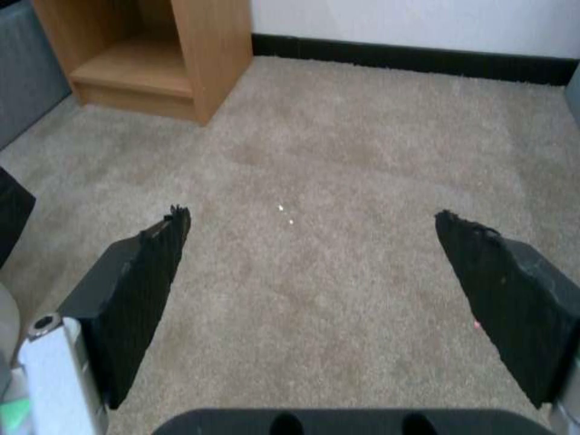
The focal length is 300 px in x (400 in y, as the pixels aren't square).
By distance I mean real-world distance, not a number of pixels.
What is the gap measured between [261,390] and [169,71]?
639mm

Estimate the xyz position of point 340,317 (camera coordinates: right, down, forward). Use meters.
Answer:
(0.072, 0.105, 0.421)

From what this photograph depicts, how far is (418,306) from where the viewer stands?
422mm

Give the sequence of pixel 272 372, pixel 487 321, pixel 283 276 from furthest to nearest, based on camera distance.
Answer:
1. pixel 283 276
2. pixel 272 372
3. pixel 487 321

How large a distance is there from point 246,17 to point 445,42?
0.544 meters

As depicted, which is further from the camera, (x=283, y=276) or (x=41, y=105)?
(x=41, y=105)

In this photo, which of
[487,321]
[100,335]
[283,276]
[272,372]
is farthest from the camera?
[283,276]

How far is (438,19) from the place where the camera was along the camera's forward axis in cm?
73.4

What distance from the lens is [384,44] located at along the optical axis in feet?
2.643

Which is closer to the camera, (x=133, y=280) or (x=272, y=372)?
(x=133, y=280)

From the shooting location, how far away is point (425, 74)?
2.633 ft

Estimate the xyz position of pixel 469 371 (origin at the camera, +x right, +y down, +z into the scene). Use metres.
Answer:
(0.225, 0.143, 0.369)

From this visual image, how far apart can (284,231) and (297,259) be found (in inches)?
2.07

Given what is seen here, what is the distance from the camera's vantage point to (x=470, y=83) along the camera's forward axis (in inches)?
29.91

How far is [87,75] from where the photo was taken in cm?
76.6

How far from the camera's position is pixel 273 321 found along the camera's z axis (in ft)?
1.388

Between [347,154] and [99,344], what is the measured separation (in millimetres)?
593

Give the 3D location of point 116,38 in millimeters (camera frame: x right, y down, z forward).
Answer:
(-526, -412, 889)

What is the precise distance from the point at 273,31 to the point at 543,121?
0.702 meters

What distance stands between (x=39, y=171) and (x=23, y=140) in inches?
5.76

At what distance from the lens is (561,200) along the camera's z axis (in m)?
0.518

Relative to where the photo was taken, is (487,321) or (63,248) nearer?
(487,321)

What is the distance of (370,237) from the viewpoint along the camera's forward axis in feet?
1.635
